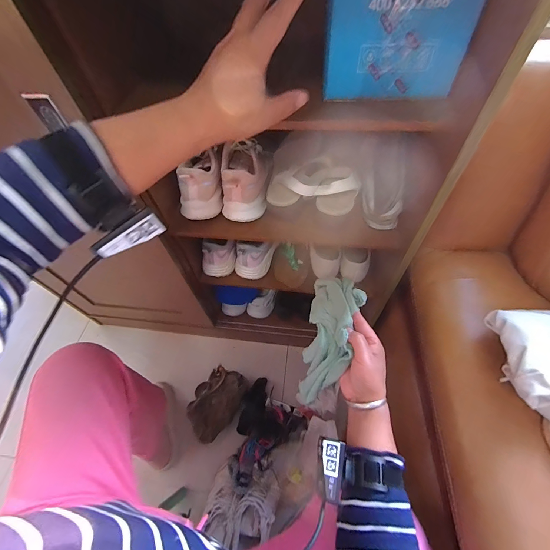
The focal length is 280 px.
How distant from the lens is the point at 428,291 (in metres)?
0.530

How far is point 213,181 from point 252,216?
0.340 ft

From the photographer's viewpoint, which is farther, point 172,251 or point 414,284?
point 172,251

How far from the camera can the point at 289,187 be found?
0.523m

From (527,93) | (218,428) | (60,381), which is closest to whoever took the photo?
(527,93)

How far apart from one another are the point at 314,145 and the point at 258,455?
0.767 metres

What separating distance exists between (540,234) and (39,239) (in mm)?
683

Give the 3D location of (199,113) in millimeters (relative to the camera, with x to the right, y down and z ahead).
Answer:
(-70, -149, 255)

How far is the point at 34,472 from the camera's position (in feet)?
1.383

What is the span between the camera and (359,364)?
40.4cm

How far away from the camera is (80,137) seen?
0.227m

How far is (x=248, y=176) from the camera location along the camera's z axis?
52.3 cm

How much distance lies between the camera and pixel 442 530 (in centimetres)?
45.0

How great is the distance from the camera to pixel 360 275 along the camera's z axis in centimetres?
69.6

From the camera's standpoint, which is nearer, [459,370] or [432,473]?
[459,370]

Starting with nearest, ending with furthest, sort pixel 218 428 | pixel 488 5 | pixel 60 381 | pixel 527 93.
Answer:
pixel 488 5
pixel 527 93
pixel 60 381
pixel 218 428

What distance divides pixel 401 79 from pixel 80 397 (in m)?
0.709

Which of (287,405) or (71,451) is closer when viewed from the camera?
(71,451)

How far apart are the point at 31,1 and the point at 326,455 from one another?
24.38 inches

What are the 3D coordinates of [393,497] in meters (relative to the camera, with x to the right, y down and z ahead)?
(0.144, 0.272, 0.336)

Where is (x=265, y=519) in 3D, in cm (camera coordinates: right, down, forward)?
(-2.3, 59.2, 66.9)

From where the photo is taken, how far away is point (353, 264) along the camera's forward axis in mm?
682

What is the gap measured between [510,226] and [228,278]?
635 millimetres
